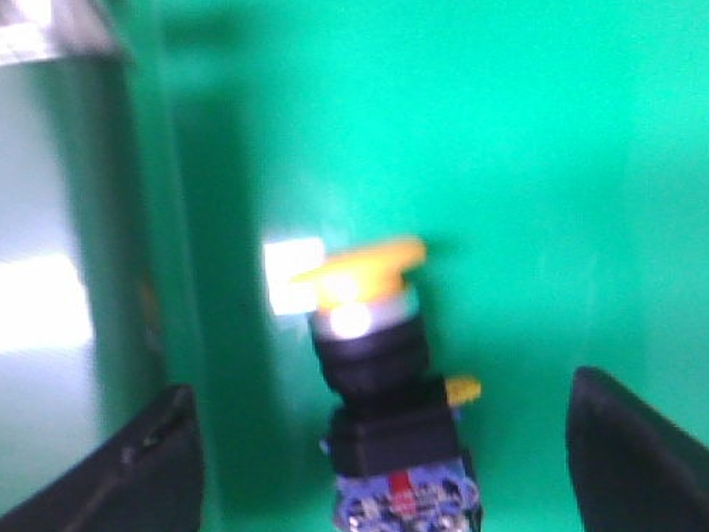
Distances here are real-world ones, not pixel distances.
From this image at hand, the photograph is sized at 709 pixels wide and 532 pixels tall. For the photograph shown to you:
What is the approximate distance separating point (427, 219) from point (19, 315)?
0.107m

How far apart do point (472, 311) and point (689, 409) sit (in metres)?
0.066

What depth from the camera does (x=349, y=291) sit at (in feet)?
0.550

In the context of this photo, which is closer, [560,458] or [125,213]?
[125,213]

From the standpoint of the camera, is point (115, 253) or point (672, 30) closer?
point (115, 253)

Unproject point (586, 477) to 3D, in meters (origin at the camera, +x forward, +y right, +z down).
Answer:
(0.107, 0.035, 0.032)

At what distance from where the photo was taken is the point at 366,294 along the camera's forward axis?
0.168m

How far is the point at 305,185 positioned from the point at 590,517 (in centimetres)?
12.2

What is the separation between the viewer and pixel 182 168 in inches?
7.93

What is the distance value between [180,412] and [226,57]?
0.126 metres

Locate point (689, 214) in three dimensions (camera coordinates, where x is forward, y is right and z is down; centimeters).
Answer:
(19.4, 9.4, -1.4)

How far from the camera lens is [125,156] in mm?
144

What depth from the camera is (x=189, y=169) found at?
20.1cm

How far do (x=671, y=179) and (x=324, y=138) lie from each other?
9.9 centimetres

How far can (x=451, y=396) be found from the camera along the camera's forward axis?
0.188m

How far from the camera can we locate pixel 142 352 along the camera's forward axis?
14.3cm

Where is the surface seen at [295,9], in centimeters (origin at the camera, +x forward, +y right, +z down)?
(19.8, -1.7, -7.3)

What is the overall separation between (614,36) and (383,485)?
13.7 cm

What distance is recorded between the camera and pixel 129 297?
14.2 cm

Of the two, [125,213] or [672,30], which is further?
[672,30]

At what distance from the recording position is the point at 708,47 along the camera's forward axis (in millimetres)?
192
